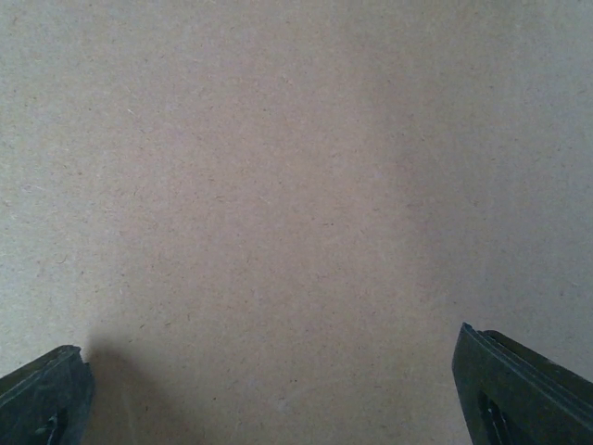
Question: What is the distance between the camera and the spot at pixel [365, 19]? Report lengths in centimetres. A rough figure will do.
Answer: 14 cm.

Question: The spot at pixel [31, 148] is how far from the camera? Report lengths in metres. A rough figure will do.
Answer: 0.11 m, roughly.

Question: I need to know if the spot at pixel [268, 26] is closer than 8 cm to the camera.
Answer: No

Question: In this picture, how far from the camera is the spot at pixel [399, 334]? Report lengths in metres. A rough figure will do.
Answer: It's 0.11 m away.

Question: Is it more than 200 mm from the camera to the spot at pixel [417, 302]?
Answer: No

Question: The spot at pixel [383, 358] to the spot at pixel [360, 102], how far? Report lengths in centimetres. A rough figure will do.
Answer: It comes to 8 cm.

